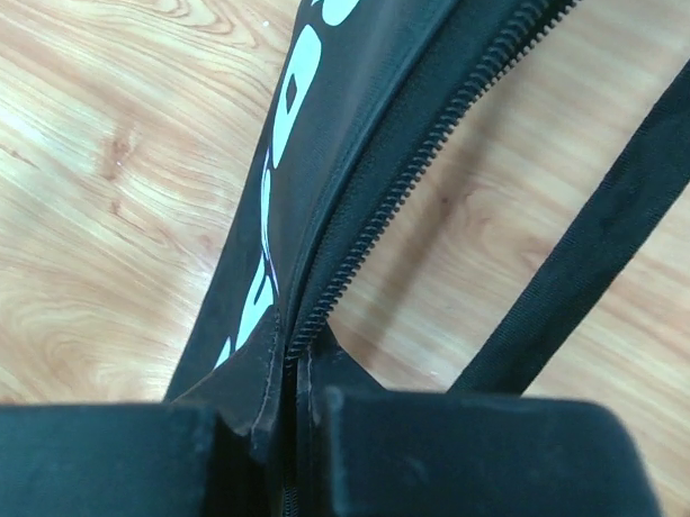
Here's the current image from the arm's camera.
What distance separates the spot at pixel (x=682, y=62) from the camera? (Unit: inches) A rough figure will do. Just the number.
11
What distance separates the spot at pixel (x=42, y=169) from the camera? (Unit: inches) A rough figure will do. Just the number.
11
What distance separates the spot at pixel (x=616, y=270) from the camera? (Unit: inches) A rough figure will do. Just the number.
11
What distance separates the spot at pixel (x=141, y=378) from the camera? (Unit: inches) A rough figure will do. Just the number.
11
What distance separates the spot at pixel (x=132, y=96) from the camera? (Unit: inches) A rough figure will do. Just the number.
11
